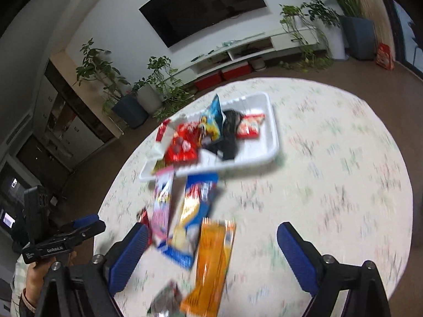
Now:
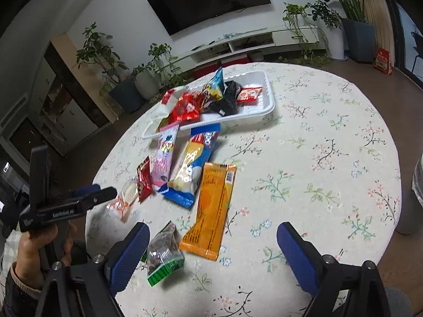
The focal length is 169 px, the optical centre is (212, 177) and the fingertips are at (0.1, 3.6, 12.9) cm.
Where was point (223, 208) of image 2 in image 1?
[221, 274]
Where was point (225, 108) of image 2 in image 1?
[223, 147]
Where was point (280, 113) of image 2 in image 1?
[285, 150]
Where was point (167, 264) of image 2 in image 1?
out of view
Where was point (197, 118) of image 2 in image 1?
[195, 158]
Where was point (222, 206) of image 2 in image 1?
[220, 272]
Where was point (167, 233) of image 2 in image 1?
[168, 295]
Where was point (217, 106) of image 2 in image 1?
[215, 145]
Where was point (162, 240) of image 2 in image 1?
[163, 299]
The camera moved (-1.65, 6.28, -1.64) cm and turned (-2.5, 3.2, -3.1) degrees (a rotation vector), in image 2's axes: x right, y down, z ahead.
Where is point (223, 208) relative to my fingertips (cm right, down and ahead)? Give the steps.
Same point in image 1: (221, 274)
Lens distortion: too large to triangulate
Depth ≈ 18.1 cm
Right of the camera = (x − centre x) × depth ÷ focal length = (223 − 212) × 18.1 ÷ 169 = 1.2 cm
Down from the camera = (y − centre y) × depth ÷ focal length = (208 − 177) × 18.1 ÷ 169 = 3.3 cm
From the fingertips = (right, down, depth) − fingertips = (1.2, 3.3, 18.1) − (0.1, 3.6, 12.9) = (1.1, -0.3, 5.2) cm
Is that point where the fingertips would close? no
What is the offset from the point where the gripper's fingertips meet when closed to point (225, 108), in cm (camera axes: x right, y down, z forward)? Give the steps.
Same point in image 1: (223, 147)
Lens distortion: too large to triangulate
Depth ≈ 27.1 cm
Right of the camera ≈ 2.2 cm
Down from the camera ≈ -11.7 cm
From the fingertips = (right, down, depth) − fingertips = (2.2, -11.7, 27.1) − (0.1, 3.6, 12.9) = (2.1, -15.3, 14.2) cm
Is that point where the fingertips would close? no
